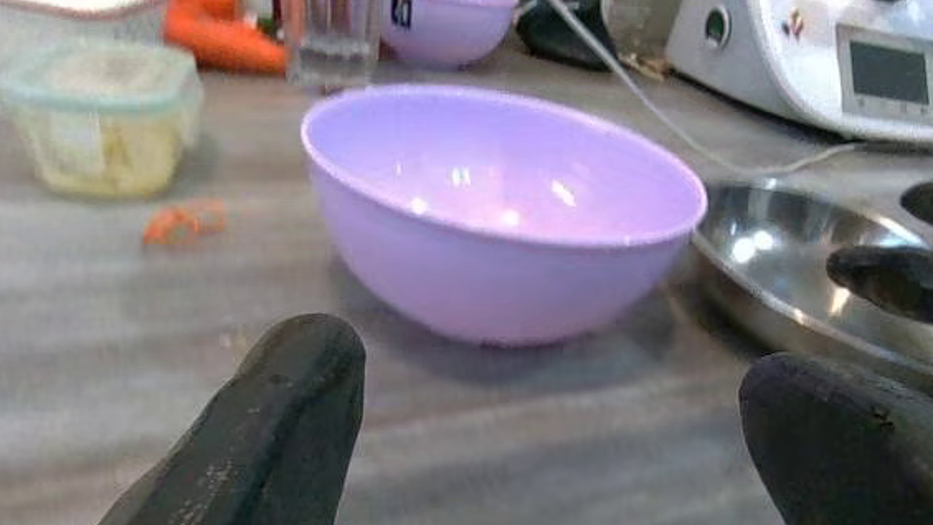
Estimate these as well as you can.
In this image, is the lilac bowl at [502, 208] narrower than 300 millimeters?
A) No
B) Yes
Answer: B
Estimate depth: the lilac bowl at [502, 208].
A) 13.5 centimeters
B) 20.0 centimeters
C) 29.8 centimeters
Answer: C
